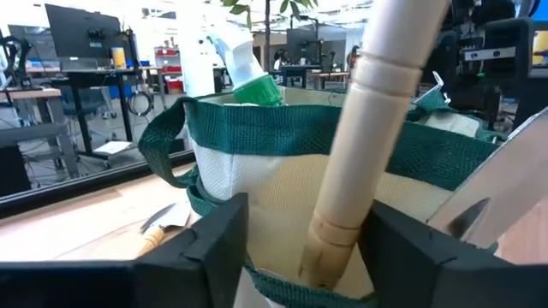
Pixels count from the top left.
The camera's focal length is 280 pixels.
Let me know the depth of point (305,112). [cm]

About 9.8 centimeters

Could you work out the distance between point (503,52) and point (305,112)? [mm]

About 329 millimeters

